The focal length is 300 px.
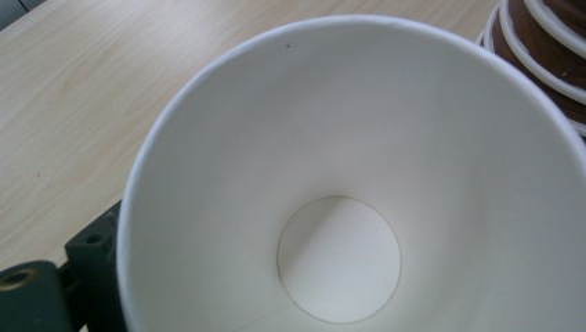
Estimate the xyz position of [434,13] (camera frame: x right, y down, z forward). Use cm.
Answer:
(10.1, -11.0, 21.4)

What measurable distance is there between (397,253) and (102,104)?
221 millimetres

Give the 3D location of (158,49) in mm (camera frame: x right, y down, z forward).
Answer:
(-106, -92, 234)

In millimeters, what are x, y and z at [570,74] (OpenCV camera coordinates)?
(91, -30, 98)

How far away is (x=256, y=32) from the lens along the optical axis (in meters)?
0.227

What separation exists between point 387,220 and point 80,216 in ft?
0.595

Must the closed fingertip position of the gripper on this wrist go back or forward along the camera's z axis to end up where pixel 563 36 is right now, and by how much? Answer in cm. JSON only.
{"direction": "back", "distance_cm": 2.1}

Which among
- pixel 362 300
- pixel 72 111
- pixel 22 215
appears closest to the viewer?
pixel 362 300

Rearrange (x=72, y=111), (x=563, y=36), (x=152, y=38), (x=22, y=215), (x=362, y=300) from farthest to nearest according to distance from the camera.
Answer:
(x=152, y=38) → (x=72, y=111) → (x=22, y=215) → (x=362, y=300) → (x=563, y=36)

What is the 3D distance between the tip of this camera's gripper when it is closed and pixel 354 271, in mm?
53

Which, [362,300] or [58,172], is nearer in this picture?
[362,300]

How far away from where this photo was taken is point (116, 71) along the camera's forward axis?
0.754ft

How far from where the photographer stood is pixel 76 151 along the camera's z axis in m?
0.204

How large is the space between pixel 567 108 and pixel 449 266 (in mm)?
73

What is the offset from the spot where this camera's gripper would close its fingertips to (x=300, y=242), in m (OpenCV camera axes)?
(-0.006, 0.031, 0.037)

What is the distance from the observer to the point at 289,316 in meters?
0.123

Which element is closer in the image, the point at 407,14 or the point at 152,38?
the point at 407,14

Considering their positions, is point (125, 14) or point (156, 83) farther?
point (125, 14)

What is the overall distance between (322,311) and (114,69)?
0.747ft

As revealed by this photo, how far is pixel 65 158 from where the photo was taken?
0.666 ft

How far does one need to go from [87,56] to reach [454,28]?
279 millimetres

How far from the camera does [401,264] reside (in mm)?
131

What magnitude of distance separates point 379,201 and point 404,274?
0.032 meters

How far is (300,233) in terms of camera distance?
15.2 centimetres

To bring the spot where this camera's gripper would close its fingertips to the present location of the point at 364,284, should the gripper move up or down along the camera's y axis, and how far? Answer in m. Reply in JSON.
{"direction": "down", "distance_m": 0.046}

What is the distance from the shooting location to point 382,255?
0.140m

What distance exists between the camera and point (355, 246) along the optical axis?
0.474 ft
